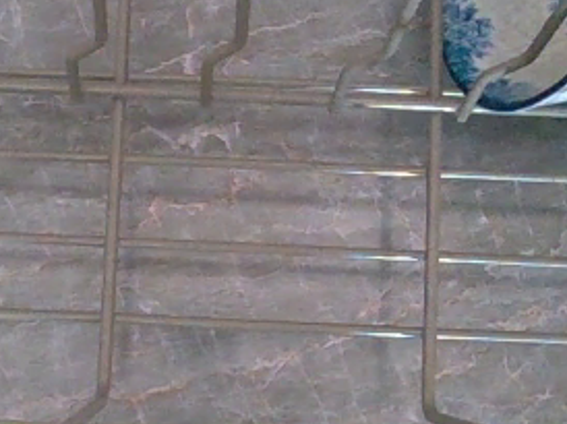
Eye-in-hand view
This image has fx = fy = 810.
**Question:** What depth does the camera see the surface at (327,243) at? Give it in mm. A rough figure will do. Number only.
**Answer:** 311

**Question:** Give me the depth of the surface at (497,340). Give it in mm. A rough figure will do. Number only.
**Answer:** 311

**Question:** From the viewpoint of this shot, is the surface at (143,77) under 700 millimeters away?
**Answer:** Yes

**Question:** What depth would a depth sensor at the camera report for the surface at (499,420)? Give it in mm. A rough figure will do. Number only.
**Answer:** 307

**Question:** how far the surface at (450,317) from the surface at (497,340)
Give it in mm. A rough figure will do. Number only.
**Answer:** 19

